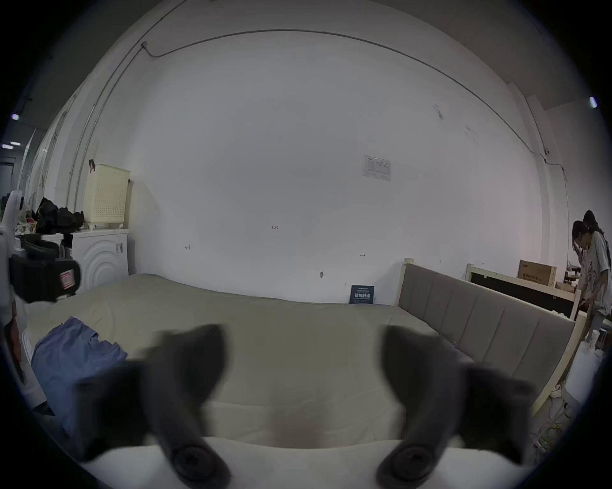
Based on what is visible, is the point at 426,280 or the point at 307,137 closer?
the point at 426,280

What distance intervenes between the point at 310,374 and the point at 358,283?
83.5 cm

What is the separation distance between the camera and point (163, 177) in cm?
108.2

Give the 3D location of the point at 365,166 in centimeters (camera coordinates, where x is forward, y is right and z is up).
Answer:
(117.3, 42.1, 55.9)

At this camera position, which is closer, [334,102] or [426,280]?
[426,280]

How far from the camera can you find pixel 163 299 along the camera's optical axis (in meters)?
0.793

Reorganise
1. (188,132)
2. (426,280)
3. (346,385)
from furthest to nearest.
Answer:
1. (188,132)
2. (426,280)
3. (346,385)

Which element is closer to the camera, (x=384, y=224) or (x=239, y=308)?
(x=239, y=308)

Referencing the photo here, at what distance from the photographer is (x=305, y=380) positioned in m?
0.457

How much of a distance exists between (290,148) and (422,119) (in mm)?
1272

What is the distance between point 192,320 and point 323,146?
130.4 cm

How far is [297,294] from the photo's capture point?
1.208 metres

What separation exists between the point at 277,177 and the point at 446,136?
65.02 inches

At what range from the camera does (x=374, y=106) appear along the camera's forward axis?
1134mm

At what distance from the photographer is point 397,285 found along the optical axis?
1248 millimetres

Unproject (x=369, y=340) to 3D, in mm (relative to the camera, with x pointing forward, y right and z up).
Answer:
(704, 282, -428)

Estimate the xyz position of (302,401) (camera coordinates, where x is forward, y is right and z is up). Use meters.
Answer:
(0.371, -0.009, -0.426)

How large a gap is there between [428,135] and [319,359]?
6.065 ft

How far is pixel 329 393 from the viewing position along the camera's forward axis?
40.4 centimetres

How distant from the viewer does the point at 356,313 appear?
3.329 feet

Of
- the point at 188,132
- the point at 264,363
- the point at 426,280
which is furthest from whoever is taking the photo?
the point at 188,132

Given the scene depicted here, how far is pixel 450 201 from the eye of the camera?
123.1cm

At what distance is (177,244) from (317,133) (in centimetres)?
130.5
